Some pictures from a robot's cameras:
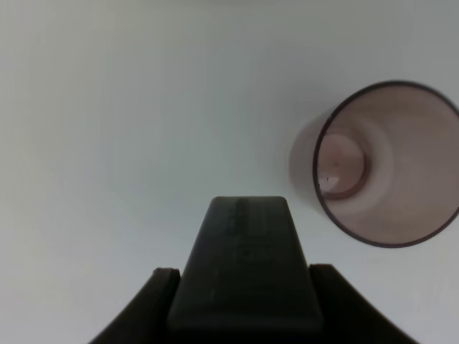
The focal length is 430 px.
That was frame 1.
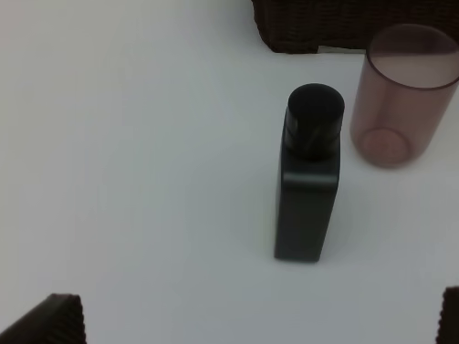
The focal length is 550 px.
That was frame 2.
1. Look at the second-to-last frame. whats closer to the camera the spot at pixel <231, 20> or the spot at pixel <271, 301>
The spot at pixel <271, 301> is closer.
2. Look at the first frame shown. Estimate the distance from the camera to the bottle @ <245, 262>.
Roughly 10.8 cm from the viewpoint.
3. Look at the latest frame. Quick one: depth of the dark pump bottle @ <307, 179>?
Approximately 31.2 cm.
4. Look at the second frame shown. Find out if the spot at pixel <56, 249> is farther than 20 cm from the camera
yes
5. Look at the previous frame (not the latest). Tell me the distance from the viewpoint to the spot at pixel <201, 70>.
The depth is 24.8 cm.
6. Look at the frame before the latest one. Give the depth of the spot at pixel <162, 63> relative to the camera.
Approximately 24.7 cm.
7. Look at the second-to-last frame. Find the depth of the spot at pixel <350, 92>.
Approximately 25.3 cm.
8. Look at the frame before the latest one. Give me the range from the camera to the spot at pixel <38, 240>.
Roughly 25.4 cm from the viewpoint.
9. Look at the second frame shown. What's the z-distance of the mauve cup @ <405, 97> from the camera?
36.2 cm.
